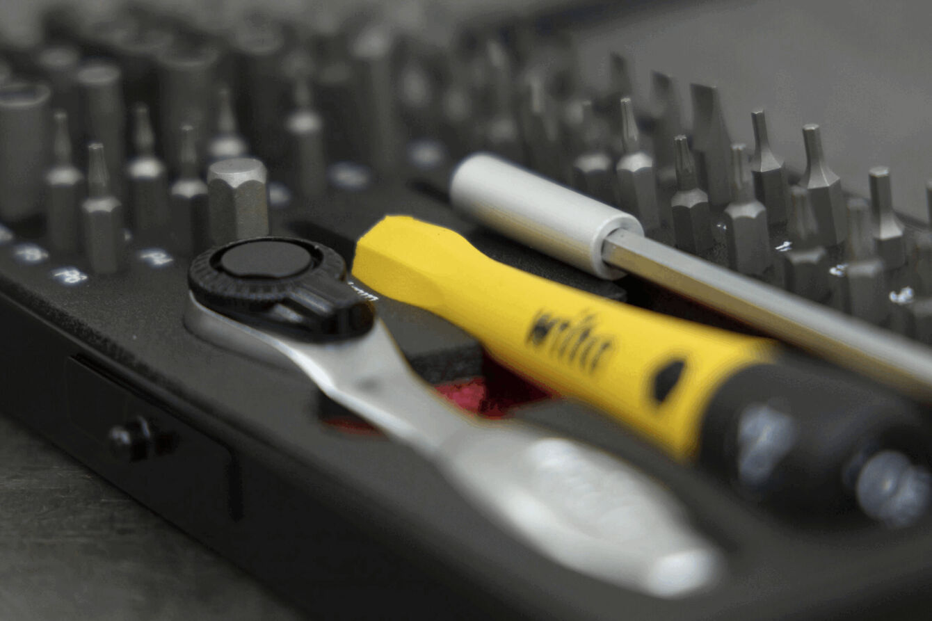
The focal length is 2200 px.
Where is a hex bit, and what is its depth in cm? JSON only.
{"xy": [63, 192], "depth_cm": 35.1}
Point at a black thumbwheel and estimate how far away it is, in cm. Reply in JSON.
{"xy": [281, 287], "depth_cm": 30.4}
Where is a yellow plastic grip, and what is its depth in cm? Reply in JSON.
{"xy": [562, 331], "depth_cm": 29.6}
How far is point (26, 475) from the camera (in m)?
0.329
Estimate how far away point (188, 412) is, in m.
0.300
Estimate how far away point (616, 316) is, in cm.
29.1
